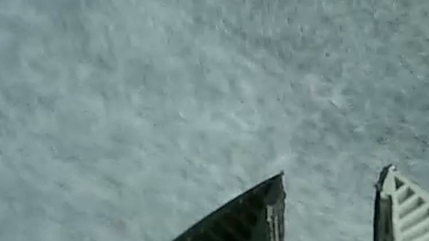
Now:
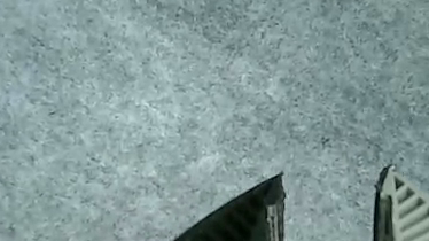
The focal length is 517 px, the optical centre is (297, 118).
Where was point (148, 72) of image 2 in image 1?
[233, 90]
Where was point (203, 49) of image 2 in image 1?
[278, 69]
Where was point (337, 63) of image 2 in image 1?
[388, 75]
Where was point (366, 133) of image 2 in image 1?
[414, 132]
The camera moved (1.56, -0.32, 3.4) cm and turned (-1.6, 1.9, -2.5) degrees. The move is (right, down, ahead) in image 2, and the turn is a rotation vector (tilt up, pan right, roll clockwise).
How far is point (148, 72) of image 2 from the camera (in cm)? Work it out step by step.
Match in image 1: (233, 90)
Lens distortion: small
Without the rotation = (233, 90) rotated by (1.6, -1.9, 2.5) degrees = (217, 72)
Disparity in x = 217 - 148 = 69 px
Pixels from centre = 217 - 297 = -80 px
Depth = (focal length * move right - pixels from centre * move ahead) / disparity = (517 * 1.56 - (-80) * 3.4) / 69 = (806.52 - (-272)) / 69 = 1078.52 / 69 = 15.6 cm
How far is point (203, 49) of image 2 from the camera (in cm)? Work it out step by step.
Match in image 1: (278, 69)
Lens distortion: small
Without the rotation = (278, 69) rotated by (1.6, -1.9, 2.5) degrees = (263, 53)
Disparity in x = 263 - 203 = 60 px
Pixels from centre = 263 - 297 = -34 px
Depth = (focal length * move right - pixels from centre * move ahead) / disparity = (517 * 1.56 - (-34) * 3.4) / 60 = (806.52 - (-115.6)) / 60 = 922.12 / 60 = 15.4 cm
